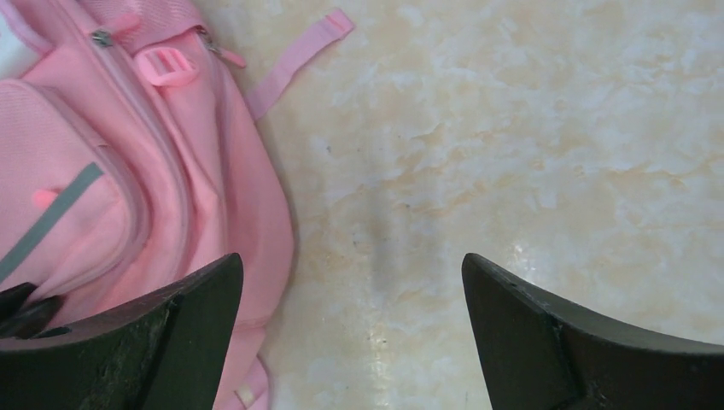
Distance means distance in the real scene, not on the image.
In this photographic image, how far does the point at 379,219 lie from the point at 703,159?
0.236m

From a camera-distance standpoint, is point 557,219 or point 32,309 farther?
point 557,219

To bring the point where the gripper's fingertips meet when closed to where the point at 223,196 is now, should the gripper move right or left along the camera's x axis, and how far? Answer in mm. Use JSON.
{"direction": "left", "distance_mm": 93}

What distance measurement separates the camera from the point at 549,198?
0.908 feet

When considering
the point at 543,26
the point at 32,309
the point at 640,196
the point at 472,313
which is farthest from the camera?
the point at 543,26

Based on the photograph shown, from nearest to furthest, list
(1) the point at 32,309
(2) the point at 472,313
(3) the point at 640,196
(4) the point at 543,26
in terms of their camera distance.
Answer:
1. (2) the point at 472,313
2. (1) the point at 32,309
3. (3) the point at 640,196
4. (4) the point at 543,26

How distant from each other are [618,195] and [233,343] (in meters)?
0.302

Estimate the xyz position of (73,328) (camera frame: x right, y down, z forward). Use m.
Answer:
(-0.060, 0.025, 0.076)

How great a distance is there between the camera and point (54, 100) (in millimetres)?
229

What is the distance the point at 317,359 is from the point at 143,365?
0.240 meters

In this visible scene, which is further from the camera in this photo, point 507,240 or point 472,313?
point 507,240

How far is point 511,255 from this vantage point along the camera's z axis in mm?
278

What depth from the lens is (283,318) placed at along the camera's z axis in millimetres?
310

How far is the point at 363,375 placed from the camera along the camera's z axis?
0.292 m

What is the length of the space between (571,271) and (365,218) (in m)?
0.159

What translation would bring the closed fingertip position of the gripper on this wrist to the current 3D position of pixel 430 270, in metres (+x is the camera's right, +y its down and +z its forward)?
(0.057, 0.029, 0.141)

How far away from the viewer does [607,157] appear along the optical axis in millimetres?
271

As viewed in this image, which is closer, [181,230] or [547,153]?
[181,230]

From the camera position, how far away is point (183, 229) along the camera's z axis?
24.1cm

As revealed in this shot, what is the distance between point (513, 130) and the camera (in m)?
0.287

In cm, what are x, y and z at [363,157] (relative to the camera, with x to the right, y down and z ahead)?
(0.1, -4.2, 31.0)

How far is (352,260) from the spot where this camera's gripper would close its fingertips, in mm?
156

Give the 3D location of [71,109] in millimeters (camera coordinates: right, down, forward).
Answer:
(-183, -62, 230)

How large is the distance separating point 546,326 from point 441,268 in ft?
0.684

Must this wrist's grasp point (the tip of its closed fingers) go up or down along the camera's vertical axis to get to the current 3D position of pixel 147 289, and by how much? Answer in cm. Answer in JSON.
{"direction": "down", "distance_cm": 3.2}

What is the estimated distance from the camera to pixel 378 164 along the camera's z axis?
1.005 feet

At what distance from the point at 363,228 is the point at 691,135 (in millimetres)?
249
